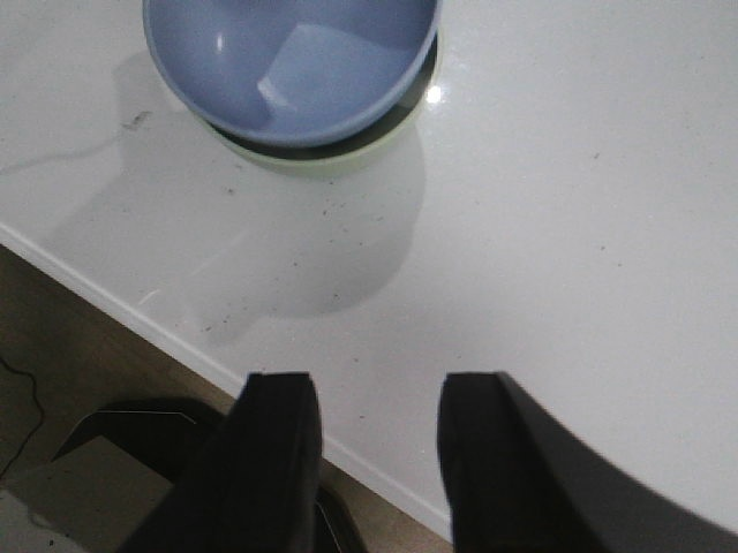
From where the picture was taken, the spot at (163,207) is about 32.6 centimeters away.
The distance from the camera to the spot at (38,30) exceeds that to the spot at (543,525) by 28.5 centimeters.
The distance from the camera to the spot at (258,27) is 32.5 centimeters.
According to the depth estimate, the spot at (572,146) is 33.1 centimeters from the camera.
